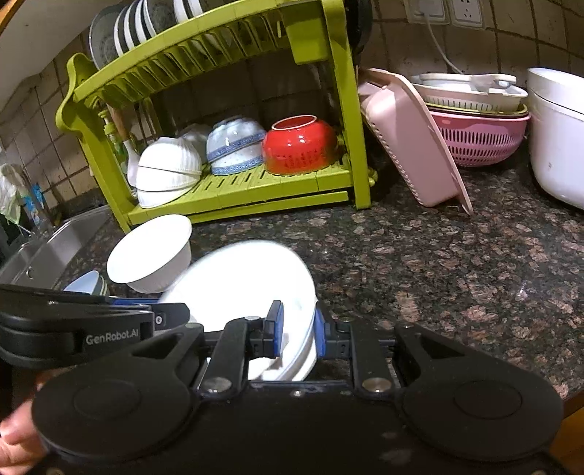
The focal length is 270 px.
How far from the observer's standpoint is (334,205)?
1.278ft

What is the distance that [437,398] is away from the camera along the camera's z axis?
46mm

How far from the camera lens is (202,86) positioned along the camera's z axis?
1.718ft

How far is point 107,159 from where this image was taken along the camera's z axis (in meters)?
0.361

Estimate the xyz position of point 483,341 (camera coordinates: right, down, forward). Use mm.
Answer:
(152, 84, 177)

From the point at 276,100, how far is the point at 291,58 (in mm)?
103

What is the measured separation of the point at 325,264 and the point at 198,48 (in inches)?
13.77

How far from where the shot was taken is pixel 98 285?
0.281m

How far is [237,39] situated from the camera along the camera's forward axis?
0.950ft

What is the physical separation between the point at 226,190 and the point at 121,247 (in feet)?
0.570

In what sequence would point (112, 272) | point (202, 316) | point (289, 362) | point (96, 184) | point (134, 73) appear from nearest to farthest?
point (289, 362), point (202, 316), point (112, 272), point (134, 73), point (96, 184)

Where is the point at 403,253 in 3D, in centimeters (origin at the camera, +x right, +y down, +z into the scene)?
(11.3, 1.4, 28.3)

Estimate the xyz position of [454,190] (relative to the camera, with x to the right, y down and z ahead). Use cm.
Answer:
(19.9, -6.3, 30.6)

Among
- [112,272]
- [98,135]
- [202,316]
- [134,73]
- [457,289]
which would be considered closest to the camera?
[202,316]

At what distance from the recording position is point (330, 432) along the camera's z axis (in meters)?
0.043

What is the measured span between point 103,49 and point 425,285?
55.7cm

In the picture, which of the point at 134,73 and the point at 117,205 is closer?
the point at 134,73

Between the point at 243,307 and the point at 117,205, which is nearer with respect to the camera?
the point at 243,307

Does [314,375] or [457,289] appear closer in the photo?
[314,375]

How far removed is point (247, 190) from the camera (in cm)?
37.0

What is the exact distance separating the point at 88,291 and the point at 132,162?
0.928ft

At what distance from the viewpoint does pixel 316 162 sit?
0.359m

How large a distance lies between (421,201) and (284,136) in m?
0.203
